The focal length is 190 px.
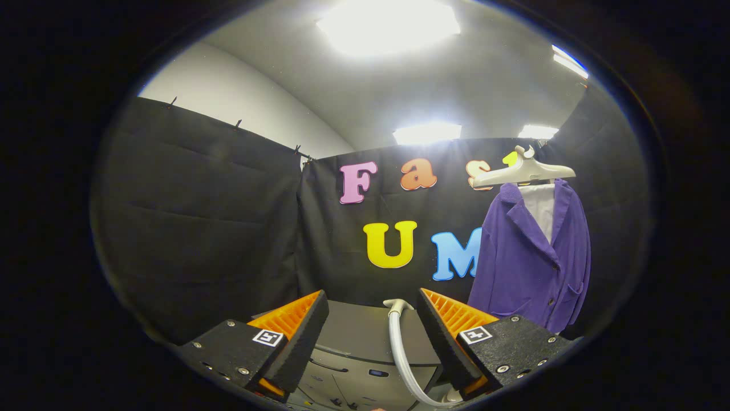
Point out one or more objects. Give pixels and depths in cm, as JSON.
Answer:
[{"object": "grey tabletop", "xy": [365, 331], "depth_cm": 40.0}]

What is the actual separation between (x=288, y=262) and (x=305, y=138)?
147.2 centimetres

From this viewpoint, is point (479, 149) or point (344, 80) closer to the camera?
point (479, 149)

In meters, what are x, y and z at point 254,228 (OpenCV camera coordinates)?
(-0.663, 0.100, 0.910)

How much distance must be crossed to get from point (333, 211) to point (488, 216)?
0.931m

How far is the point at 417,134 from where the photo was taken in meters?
2.993

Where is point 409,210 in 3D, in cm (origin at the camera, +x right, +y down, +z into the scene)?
(22.6, -1.6, 109.4)

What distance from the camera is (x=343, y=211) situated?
1.178m

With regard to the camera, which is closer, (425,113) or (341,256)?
(341,256)

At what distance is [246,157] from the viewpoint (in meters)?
0.900

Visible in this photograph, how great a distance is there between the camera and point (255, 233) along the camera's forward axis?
91.2 centimetres

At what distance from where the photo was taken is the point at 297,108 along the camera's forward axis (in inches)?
63.77

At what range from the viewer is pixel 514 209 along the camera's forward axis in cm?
36.6

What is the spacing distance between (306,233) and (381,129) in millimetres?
2408

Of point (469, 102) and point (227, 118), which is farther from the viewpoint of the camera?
point (469, 102)

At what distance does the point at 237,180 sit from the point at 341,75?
158.8 centimetres

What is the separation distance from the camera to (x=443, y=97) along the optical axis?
1867 mm

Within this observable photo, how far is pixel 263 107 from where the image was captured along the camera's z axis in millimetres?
1121
